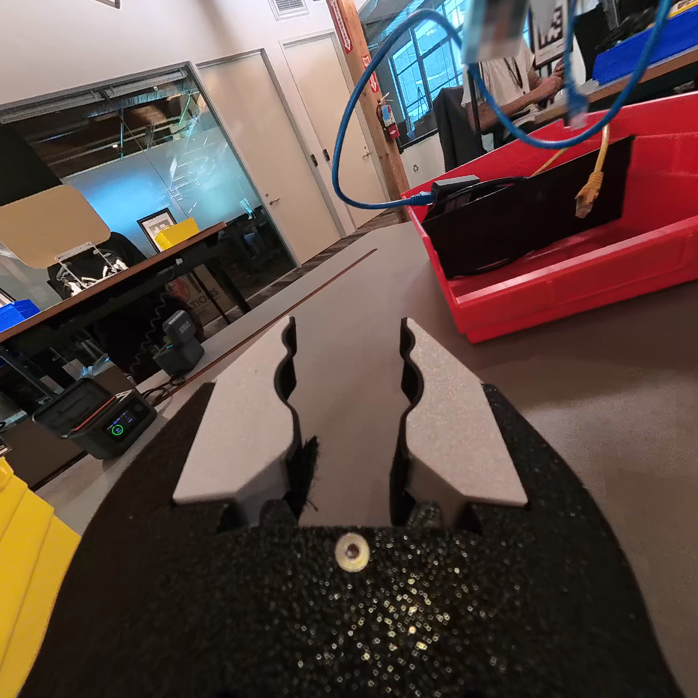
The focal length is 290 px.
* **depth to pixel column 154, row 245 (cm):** 223.8
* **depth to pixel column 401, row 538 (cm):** 5.1
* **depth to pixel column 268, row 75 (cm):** 366.6
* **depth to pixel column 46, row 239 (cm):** 122.3
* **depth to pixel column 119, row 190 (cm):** 302.7
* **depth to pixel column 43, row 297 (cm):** 280.7
